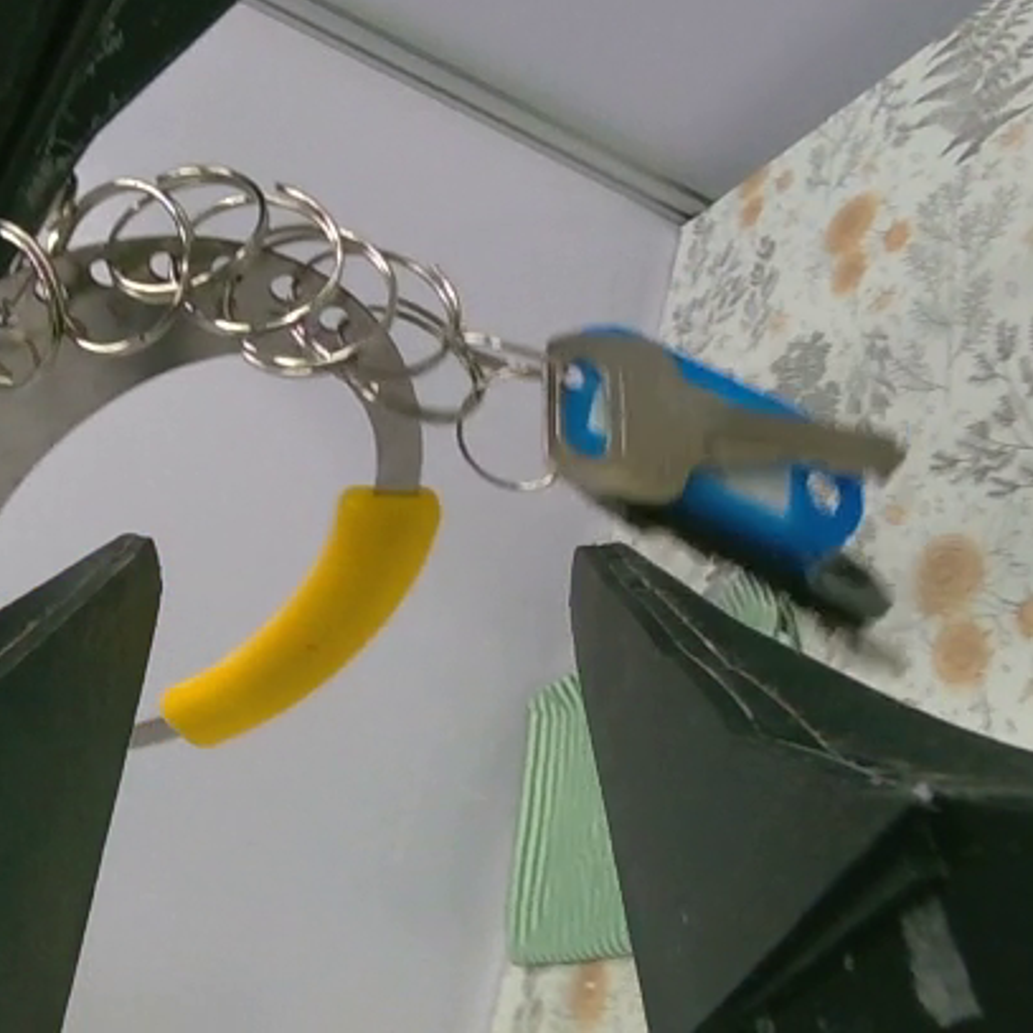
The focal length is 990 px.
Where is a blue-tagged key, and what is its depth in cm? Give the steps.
Pixel: (696, 455)
Edges: (549, 398), (856, 526)
Size in pixels = √((856 - 549)² + (526 - 398)²) = 333 px
Physical size ≈ 4.5 cm
Distance from the camera = focal length × physical size / size in pixels = 990 × 4.5 / 333 = 13.4 cm
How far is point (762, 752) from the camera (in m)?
0.077
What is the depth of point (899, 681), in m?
0.458
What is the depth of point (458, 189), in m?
0.862
